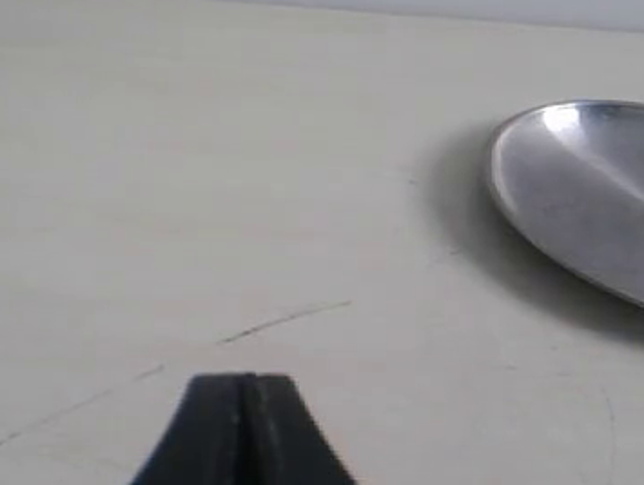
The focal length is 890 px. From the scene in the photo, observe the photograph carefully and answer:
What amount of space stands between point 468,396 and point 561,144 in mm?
215

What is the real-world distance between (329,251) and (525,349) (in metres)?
0.101

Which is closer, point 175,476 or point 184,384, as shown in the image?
point 175,476

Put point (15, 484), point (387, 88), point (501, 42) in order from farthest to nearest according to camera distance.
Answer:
point (501, 42), point (387, 88), point (15, 484)

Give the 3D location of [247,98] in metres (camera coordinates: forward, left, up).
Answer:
(0.556, 0.047, 0.090)

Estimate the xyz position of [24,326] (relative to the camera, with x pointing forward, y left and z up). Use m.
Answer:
(0.373, 0.127, -0.036)

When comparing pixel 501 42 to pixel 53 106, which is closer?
pixel 53 106

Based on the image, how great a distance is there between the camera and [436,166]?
1.698 feet

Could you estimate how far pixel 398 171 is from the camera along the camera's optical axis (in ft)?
1.665

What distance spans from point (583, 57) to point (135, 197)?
14.39 inches

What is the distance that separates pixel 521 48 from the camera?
66.4 centimetres

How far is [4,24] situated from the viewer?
0.602 m

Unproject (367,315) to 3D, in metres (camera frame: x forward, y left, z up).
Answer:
(0.407, -0.020, -0.033)

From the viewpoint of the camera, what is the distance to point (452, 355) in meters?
0.394

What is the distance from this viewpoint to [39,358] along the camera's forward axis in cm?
35.9

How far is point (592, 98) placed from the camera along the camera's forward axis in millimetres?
610

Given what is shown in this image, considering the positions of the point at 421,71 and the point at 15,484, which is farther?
the point at 421,71

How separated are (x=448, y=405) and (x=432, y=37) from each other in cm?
36.5

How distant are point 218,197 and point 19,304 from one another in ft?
0.412

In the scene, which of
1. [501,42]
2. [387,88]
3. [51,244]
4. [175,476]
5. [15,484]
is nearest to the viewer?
[175,476]

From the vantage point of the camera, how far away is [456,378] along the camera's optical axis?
15.09 inches

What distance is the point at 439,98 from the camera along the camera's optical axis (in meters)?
0.584

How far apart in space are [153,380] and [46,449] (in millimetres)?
52
